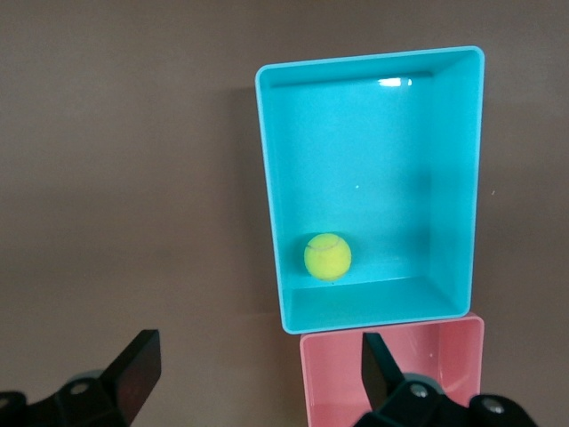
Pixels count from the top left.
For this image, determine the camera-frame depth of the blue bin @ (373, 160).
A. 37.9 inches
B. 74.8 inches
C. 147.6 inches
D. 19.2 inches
D. 19.2 inches
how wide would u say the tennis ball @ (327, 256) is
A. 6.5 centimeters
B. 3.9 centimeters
A. 6.5 centimeters
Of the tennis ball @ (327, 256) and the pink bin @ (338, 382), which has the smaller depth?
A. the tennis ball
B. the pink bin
A. the tennis ball
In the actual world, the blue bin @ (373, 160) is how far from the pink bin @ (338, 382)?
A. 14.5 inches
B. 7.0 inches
A. 14.5 inches
